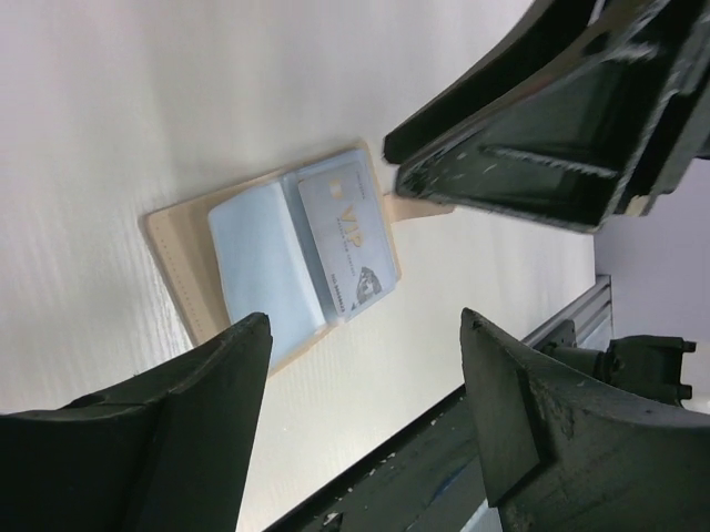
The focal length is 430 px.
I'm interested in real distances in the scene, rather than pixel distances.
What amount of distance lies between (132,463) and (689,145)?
185 millimetres

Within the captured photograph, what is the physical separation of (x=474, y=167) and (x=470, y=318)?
0.06 m

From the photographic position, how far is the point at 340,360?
0.931 ft

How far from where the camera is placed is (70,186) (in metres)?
0.17

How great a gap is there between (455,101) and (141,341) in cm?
17.4

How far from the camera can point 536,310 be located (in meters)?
0.52

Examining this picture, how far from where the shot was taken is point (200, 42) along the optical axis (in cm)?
21.1

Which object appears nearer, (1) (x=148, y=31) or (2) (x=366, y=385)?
(1) (x=148, y=31)

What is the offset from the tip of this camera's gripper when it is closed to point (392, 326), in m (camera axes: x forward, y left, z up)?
(0.173, -0.022, -0.025)

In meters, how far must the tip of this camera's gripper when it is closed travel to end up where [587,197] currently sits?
0.10

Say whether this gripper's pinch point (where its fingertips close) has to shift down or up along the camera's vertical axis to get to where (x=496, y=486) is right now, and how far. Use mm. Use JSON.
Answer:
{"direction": "down", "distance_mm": 35}

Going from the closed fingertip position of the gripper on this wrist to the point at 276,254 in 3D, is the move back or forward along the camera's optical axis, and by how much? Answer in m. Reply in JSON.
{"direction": "forward", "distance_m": 0.080}

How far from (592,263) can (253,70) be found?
628 mm

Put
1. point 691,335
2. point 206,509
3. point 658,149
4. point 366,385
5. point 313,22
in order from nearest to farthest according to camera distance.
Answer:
1. point 206,509
2. point 658,149
3. point 313,22
4. point 366,385
5. point 691,335

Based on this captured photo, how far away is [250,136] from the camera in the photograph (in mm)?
232

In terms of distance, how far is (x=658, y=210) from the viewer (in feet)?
2.22

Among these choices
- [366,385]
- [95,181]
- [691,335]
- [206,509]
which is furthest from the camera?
[691,335]

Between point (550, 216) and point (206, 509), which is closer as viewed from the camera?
point (206, 509)

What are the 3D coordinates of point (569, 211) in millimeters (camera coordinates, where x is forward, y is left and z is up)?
(168, -82, 22)

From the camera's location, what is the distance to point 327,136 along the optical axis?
0.27 metres

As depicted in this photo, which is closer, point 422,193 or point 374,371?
point 422,193

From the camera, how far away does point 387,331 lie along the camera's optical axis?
318 mm

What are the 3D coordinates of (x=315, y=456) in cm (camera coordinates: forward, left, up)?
(27.0, 2.8, -11.8)

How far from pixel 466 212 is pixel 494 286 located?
0.09 m

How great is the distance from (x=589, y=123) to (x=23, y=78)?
0.689 ft

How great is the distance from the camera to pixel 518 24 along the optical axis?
179 mm

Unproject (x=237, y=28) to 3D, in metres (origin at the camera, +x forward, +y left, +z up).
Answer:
(0.226, 0.064, 0.125)
